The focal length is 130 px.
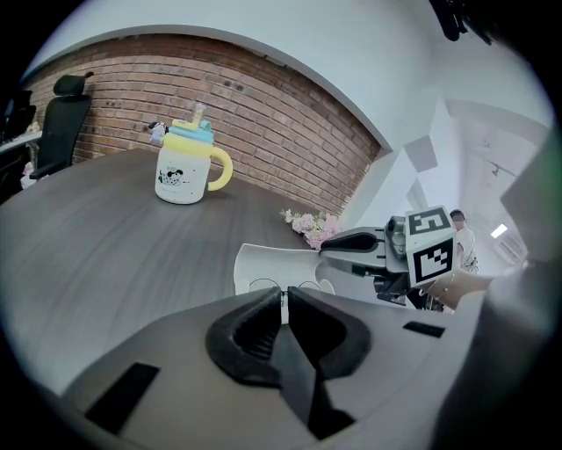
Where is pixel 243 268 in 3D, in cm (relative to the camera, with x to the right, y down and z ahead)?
(-6.0, 7.0, 19.8)

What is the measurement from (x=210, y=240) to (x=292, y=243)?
0.645ft

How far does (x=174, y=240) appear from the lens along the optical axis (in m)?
0.173

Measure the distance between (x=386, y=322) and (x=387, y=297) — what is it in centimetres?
20.1

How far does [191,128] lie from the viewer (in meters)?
0.191

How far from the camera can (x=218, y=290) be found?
14.8cm

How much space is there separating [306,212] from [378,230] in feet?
1.464

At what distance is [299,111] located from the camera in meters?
0.615

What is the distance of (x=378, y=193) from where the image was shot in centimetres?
82.3

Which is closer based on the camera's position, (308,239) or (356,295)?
(356,295)

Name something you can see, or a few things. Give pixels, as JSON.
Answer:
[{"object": "glasses case", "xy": [262, 261]}]

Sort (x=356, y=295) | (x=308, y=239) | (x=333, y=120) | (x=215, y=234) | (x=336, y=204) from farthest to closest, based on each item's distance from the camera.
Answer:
(x=336, y=204), (x=333, y=120), (x=308, y=239), (x=356, y=295), (x=215, y=234)

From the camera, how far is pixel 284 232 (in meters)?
0.364

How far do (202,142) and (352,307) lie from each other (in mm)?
330

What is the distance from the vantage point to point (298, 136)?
0.694m

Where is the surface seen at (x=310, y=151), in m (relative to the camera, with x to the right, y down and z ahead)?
(0.179, -0.452, 0.757)

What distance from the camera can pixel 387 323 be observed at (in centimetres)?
4.3
